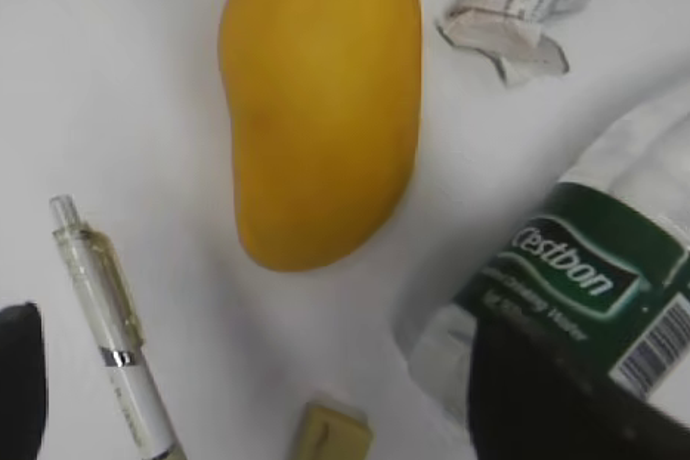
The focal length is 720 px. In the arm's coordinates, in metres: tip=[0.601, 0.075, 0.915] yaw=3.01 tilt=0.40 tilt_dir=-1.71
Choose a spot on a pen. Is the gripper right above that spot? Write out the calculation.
Pen: at (87, 255)
Going straight down, the gripper lands at: (243, 265)
Error right in the image: about -0.053 m
Error up in the image: about 0.004 m
Image right, in the arm's axes = (cos(yaw), sin(yaw)) = (cos(3.01), sin(3.01)) = (-0.991, 0.131)
Image up, in the arm's axes = (-sin(yaw), cos(yaw)) = (-0.131, -0.991)
Move = error right * image right + error up * image up = -0.053 * (-0.991, 0.131) + 0.004 * (-0.131, -0.991) = (0.052, -0.011) m
Target = tip + move = (0.601, 0.075) + (0.052, -0.011) = (0.653, 0.064) m
Length of the move = sqrt(0.052^2 + (-0.011)^2) = 0.053 m
Lined up (within 0.02 m)? 0.053 >= 0.02, so no
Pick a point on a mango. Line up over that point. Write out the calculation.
Mango: at (321, 19)
Going straight down, the gripper lands at: (243, 265)
Error right in the image: about 0.020 m
Error up in the image: about 0.075 m
Image right, in the arm's axes = (cos(yaw), sin(yaw)) = (cos(3.01), sin(3.01)) = (-0.991, 0.131)
Image up, in the arm's axes = (-sin(yaw), cos(yaw)) = (-0.131, -0.991)
Move = error right * image right + error up * image up = 0.020 * (-0.991, 0.131) + 0.075 * (-0.131, -0.991) = (-0.030, -0.072) m
Target = tip + move = (0.601, 0.075) + (-0.030, -0.072) = (0.571, 0.003) m
Length of the move = sqrt((-0.030)^2 + (-0.072)^2) = 0.078 m
Lined up already (within 0.02 m)? 0.078 >= 0.02, so no
